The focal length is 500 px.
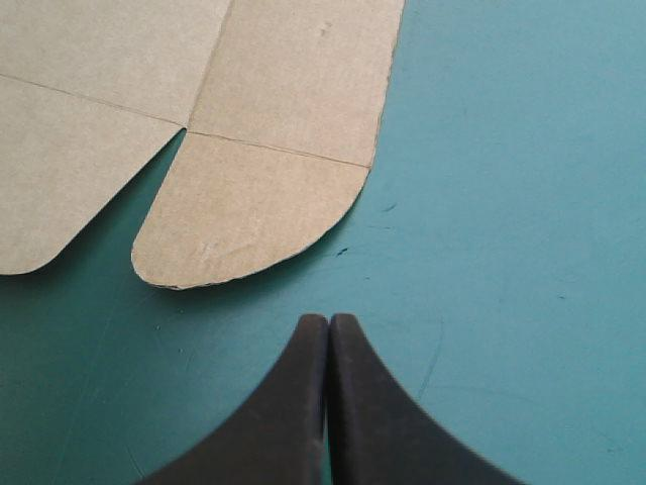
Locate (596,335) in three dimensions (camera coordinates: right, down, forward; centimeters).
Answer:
(12.2, 5.2, 22.3)

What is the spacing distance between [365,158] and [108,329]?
14.6cm

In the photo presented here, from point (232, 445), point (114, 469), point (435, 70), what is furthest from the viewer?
point (435, 70)

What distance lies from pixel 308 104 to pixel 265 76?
3.0 cm

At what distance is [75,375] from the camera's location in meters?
0.212

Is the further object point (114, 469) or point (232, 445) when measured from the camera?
point (114, 469)

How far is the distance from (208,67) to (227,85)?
0.055ft

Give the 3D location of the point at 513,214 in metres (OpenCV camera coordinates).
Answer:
(0.094, -0.002, 0.247)

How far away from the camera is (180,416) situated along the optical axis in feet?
0.678

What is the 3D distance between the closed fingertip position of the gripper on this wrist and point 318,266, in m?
0.112

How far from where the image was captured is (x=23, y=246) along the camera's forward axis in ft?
0.754

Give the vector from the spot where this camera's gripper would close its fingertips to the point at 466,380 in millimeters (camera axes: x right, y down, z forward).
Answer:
(61, 37, 92)

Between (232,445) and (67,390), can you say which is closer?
(232,445)

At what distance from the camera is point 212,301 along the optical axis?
226 millimetres

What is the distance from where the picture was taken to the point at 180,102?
0.268 metres

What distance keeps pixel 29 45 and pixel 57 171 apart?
0.086 metres

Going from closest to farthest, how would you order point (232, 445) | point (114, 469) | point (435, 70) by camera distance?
point (232, 445)
point (114, 469)
point (435, 70)

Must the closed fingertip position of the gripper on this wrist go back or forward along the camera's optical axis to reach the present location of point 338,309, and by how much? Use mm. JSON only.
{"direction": "forward", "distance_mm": 103}

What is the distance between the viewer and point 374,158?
10.15 inches

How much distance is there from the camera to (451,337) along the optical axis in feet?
0.728

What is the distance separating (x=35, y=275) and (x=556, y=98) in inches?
10.94

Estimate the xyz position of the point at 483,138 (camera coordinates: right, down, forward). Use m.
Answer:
(0.085, -0.042, 0.264)

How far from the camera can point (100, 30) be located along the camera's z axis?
28.6 centimetres

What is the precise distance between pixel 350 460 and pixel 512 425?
0.557 ft

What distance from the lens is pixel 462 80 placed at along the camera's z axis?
10.97 inches

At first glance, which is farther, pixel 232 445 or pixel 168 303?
pixel 168 303

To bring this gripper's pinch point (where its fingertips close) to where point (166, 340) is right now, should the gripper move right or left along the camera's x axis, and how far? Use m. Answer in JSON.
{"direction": "left", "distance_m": 0.069}
